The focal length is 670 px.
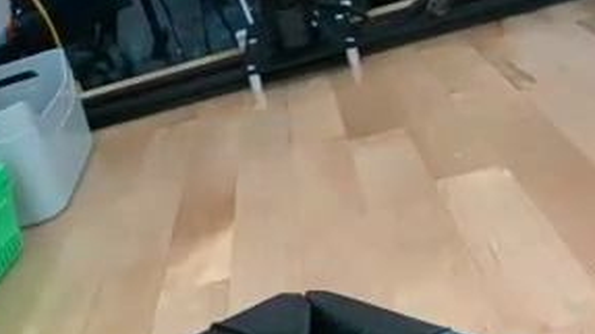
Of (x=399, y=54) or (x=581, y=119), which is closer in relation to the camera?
(x=581, y=119)

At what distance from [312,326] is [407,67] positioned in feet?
1.977

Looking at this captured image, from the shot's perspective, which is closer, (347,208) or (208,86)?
(347,208)

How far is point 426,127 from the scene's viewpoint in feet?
1.766

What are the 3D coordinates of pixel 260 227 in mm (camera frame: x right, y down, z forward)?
(-27, 42, 465)

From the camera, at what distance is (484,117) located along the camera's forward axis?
1.726ft

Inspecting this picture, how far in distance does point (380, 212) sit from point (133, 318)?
0.171 metres

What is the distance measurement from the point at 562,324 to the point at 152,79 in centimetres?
57.6

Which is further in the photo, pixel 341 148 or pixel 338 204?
pixel 341 148

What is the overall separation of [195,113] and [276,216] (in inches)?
11.24

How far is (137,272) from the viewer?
1.496 feet

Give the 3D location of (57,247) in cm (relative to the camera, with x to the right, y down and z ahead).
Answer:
(-19.3, 6.5, 52.2)

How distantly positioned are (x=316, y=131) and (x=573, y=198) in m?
0.241

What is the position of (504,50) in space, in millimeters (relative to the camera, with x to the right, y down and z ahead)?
(188, -106, 638)

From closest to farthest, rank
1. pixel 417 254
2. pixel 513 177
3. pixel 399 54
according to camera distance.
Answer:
pixel 417 254 → pixel 513 177 → pixel 399 54

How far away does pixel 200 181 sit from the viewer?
0.560 metres

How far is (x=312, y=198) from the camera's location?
48.3 centimetres

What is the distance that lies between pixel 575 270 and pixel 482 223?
2.70 inches

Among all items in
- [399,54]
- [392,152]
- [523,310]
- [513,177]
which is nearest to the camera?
[523,310]

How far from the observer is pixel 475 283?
13.98 inches

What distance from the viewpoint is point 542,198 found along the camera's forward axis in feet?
1.346

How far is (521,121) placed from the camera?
1.649ft

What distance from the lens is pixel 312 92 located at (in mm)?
677
